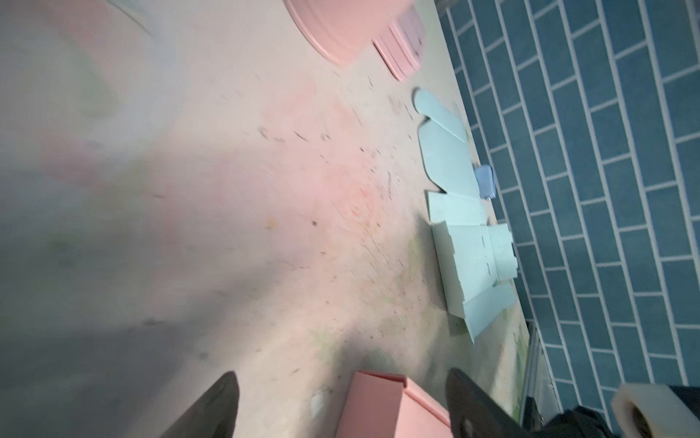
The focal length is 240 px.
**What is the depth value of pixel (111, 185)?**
Depth: 4.0 inches.

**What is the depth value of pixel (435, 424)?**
Depth: 6.3 inches.

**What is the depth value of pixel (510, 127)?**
Depth: 21.3 inches.

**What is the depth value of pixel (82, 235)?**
Depth: 3.7 inches.

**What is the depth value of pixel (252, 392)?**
Depth: 4.9 inches.

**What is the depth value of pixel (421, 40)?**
Depth: 12.1 inches.

